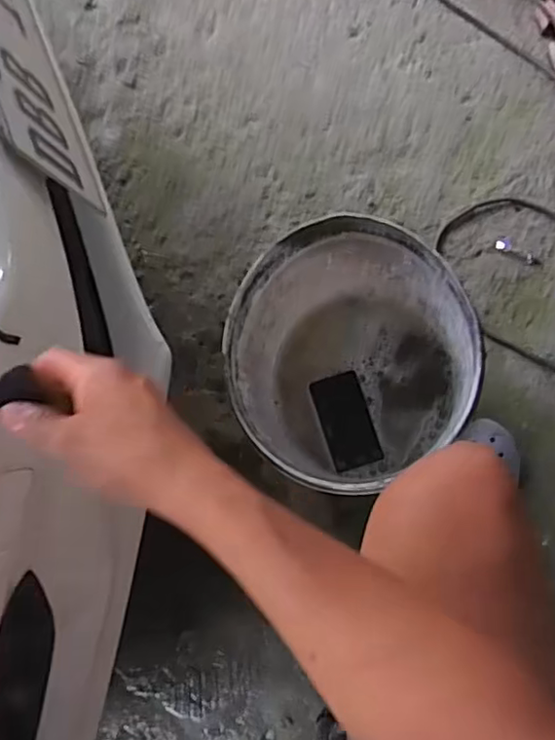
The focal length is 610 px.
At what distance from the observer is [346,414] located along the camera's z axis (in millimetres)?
860

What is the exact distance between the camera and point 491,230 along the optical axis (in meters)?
1.003

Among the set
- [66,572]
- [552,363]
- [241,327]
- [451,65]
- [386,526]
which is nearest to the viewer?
[386,526]

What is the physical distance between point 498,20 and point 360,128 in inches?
11.66

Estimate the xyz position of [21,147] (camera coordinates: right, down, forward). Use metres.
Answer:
(-0.213, -0.184, 0.594)

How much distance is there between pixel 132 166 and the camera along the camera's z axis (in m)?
1.178

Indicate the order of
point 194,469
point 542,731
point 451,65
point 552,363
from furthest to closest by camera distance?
point 451,65 → point 552,363 → point 194,469 → point 542,731

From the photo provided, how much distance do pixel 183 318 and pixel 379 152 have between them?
0.437 meters

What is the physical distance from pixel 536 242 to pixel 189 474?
0.833m

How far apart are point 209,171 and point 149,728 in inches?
36.93

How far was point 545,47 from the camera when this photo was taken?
3.431 ft

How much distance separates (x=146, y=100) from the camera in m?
1.191

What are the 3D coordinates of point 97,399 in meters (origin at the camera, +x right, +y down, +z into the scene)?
(-0.103, 0.021, 0.380)

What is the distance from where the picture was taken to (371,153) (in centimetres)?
108.8

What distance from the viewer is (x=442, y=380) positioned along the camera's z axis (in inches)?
33.38

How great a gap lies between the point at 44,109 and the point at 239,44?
1.959 ft

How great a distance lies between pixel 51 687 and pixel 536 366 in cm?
80.1

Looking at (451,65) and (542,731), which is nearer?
(542,731)

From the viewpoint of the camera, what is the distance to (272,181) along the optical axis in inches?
44.04

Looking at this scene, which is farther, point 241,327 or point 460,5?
point 460,5

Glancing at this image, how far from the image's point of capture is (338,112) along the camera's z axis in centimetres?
110.8

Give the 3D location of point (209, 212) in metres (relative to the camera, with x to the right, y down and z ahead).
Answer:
(-0.107, -0.262, 1.129)

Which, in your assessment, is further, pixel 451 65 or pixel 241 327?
pixel 451 65
